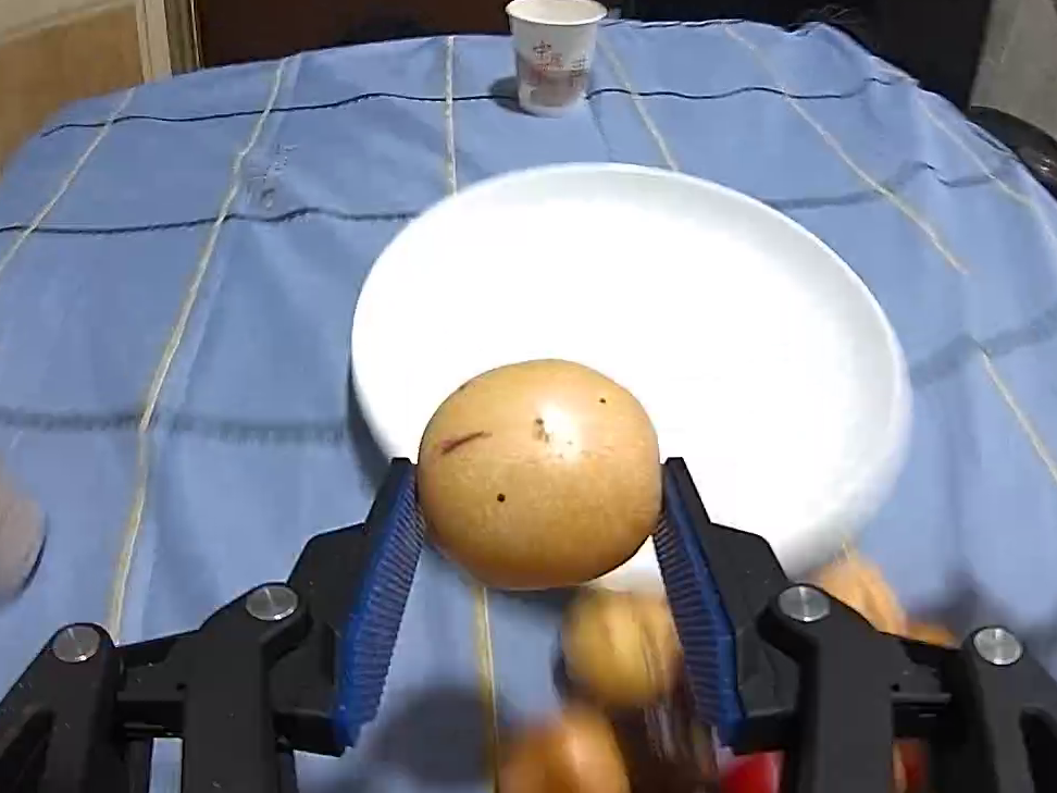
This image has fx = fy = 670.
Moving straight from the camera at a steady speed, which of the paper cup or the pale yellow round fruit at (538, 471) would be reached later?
the paper cup
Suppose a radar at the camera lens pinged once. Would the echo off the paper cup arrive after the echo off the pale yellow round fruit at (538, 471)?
yes
